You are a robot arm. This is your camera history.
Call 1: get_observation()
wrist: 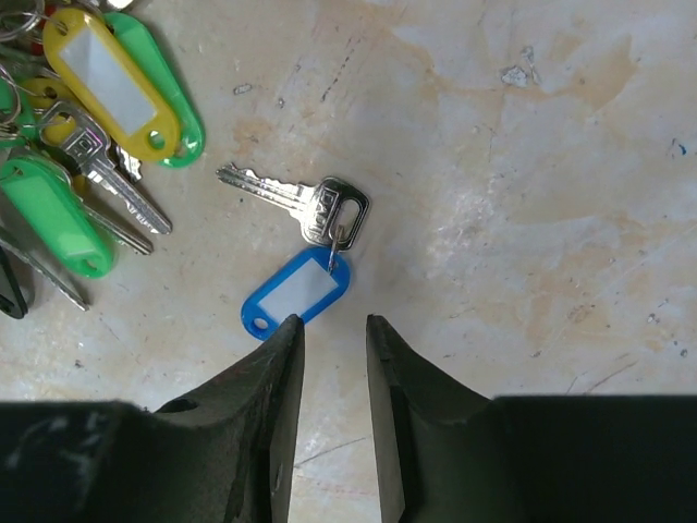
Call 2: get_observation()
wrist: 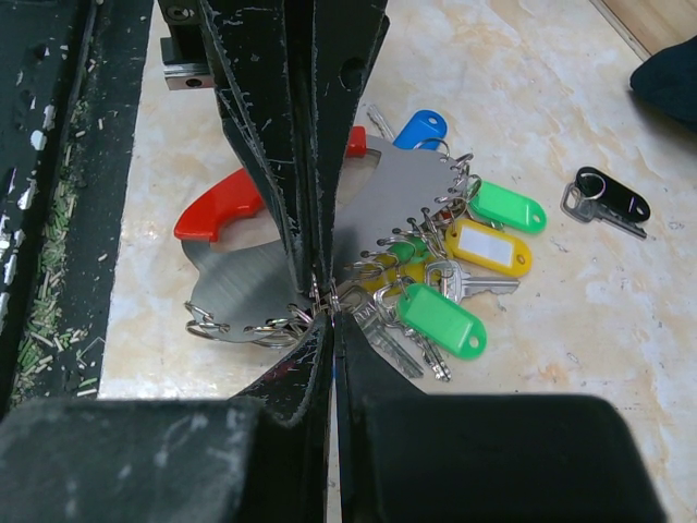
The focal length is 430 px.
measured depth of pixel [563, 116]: 27.4 cm
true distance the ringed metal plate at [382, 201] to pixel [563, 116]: 16.0 cm
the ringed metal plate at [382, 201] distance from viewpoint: 19.8 cm
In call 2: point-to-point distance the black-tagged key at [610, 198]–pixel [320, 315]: 20.1 cm
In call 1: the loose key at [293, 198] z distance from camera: 14.9 cm
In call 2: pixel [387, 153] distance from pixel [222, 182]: 8.3 cm
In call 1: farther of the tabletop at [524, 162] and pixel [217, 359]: pixel [217, 359]
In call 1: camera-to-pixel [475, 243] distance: 15.1 cm
